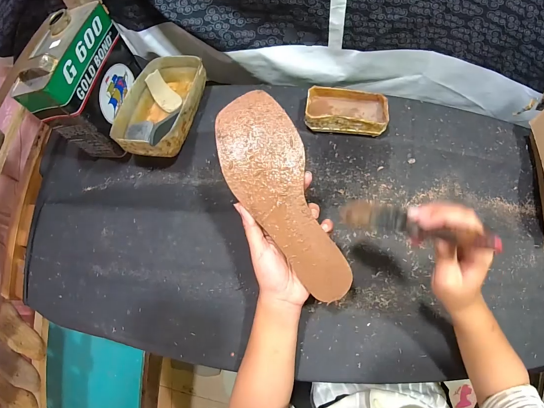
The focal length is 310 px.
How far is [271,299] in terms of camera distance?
0.318m

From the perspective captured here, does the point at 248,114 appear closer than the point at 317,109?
Yes

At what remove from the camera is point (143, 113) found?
20.11 inches

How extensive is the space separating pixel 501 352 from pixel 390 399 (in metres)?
0.145

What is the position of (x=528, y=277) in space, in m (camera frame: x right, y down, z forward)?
(0.414, 0.112, 0.358)

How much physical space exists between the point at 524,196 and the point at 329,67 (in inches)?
19.88

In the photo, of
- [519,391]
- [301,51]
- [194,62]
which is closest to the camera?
[519,391]

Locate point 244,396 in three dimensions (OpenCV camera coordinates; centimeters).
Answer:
(-4.3, 23.8, 32.8)

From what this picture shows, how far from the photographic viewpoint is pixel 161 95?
0.516 metres

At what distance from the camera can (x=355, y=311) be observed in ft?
1.269

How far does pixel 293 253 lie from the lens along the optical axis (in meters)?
0.313

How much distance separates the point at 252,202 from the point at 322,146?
0.714 ft

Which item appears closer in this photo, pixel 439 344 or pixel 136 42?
pixel 439 344

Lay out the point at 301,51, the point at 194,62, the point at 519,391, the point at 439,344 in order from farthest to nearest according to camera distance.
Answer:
the point at 301,51, the point at 194,62, the point at 439,344, the point at 519,391

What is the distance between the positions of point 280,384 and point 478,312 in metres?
0.244

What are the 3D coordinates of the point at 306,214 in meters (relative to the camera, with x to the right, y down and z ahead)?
(0.036, 0.011, 0.313)

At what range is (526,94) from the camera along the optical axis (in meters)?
0.552

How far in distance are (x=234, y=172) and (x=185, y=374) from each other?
121.5cm

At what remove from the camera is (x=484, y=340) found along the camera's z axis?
246 mm

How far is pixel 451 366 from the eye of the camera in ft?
1.110

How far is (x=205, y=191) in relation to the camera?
0.496 metres

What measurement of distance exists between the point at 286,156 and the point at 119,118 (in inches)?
12.86

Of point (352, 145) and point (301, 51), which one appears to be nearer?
point (352, 145)
